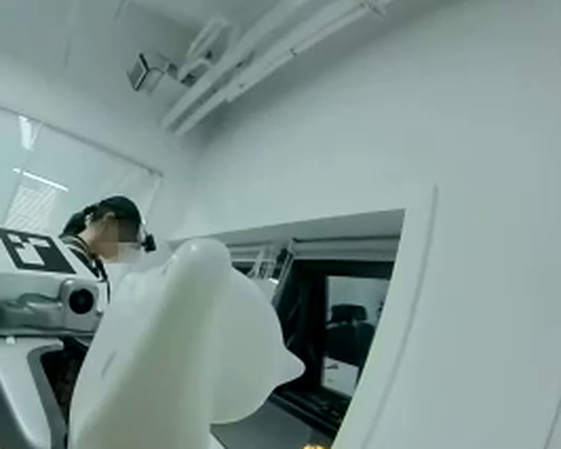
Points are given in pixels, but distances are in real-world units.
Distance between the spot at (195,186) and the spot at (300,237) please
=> Roughly 1.41 meters.
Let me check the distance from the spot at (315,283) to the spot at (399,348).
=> They're about 0.88 meters apart.
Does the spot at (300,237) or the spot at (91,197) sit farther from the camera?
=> The spot at (91,197), it's more distant.
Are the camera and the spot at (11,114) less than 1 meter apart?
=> no
